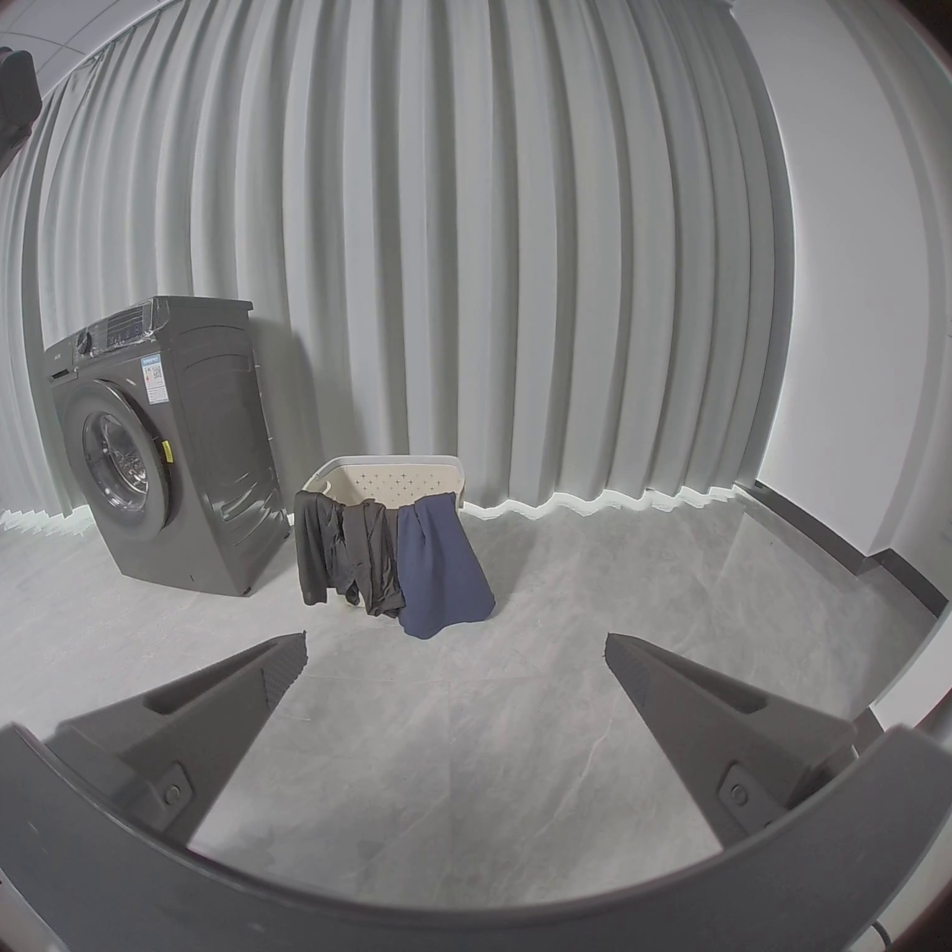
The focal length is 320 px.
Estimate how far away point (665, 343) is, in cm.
100.4
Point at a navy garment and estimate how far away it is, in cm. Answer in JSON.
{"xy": [442, 580], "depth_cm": 70.2}
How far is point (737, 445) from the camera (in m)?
1.202
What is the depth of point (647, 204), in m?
0.834
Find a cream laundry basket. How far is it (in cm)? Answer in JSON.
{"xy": [396, 481], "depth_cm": 92.4}
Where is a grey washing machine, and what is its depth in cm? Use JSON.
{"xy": [156, 395], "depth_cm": 57.2}
